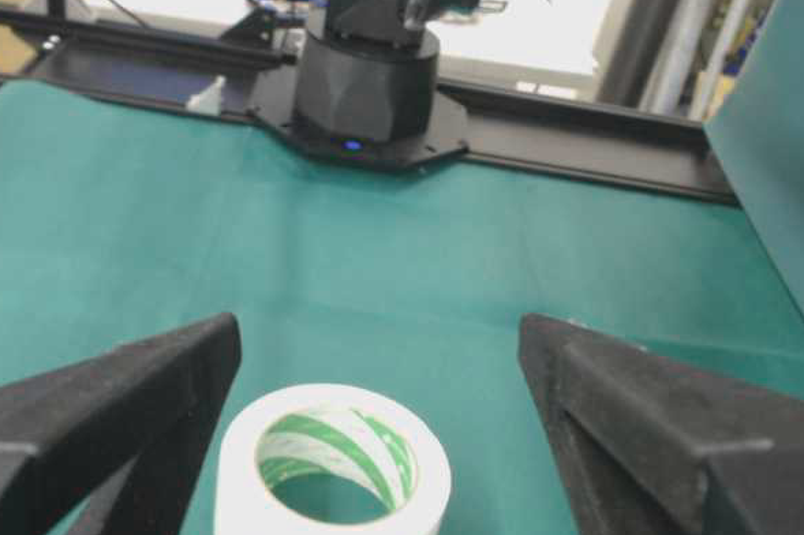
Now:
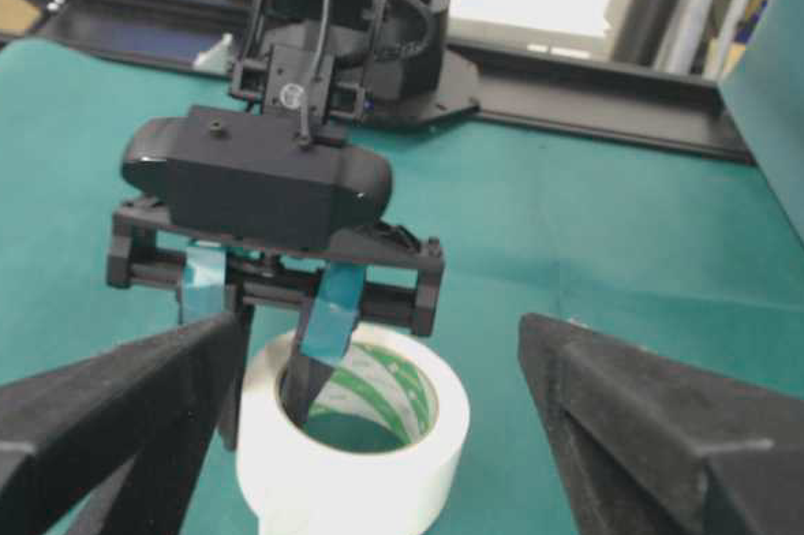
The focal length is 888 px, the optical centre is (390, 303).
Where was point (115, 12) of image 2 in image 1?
[109, 53]
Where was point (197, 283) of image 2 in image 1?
hidden
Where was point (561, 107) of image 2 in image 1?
[549, 148]
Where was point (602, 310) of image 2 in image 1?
hidden
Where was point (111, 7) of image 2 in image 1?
[105, 47]
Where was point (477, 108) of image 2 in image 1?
[466, 150]
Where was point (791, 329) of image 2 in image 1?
[774, 374]
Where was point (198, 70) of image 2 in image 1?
[191, 111]
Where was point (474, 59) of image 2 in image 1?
[463, 100]
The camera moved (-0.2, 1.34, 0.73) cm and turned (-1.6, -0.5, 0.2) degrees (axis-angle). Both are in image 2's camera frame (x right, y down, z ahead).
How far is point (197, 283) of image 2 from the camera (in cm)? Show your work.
Same point in image 1: hidden, so can't triangulate
Depth ≈ 34.0 cm
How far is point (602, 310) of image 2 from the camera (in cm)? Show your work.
Same point in image 1: hidden, so can't triangulate
Depth ≈ 58.8 cm
